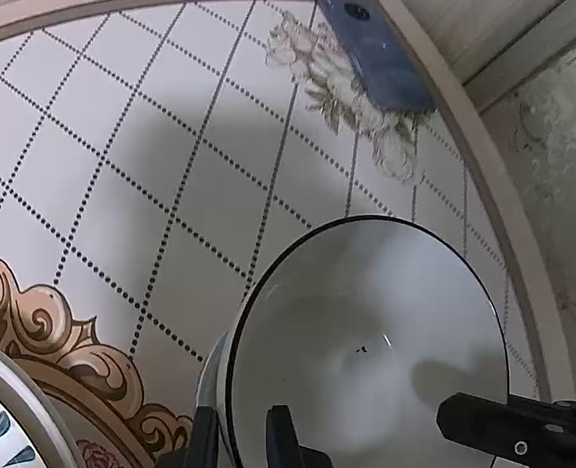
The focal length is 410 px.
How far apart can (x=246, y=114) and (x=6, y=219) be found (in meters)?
0.185

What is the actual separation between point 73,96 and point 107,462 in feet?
0.831

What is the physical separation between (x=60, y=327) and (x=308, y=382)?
14.9 centimetres

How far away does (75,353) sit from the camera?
20.0cm

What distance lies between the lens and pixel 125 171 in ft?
0.817

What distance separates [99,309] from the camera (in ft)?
0.701

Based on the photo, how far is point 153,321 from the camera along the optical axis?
0.222 meters

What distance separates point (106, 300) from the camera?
217 mm

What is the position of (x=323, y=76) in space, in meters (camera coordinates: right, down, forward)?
(0.033, -0.140, 0.336)

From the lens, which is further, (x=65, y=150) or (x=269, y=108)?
(x=269, y=108)

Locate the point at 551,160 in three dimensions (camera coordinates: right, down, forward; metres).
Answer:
(0.354, -0.116, 0.454)

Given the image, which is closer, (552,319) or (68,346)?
(68,346)

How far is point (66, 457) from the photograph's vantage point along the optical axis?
146mm

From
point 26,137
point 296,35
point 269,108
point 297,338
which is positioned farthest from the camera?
point 296,35

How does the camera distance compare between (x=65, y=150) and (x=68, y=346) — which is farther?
(x=65, y=150)

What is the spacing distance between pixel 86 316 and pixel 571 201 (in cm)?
57.4

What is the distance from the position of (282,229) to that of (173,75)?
149 mm

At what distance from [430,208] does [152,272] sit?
0.223 meters

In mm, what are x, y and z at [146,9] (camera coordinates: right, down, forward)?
(-118, -211, 310)

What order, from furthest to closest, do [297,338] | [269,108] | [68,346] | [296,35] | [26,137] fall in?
[296,35] > [269,108] > [26,137] > [68,346] > [297,338]

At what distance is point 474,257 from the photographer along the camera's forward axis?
322mm

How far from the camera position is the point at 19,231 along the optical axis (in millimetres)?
213

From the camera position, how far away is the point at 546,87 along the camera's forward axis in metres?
0.415
